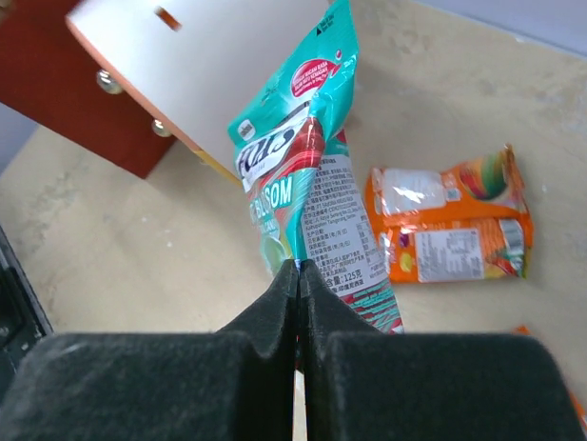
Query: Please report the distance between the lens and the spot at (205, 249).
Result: Approx. 0.511 meters
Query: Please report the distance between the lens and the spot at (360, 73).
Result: Approx. 0.499 meters
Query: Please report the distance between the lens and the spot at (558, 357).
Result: Approx. 0.319 meters
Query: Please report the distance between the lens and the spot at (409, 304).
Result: Approx. 0.383 meters
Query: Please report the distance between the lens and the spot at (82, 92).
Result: Approx. 0.452 meters
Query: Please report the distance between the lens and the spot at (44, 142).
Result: Approx. 0.757 meters
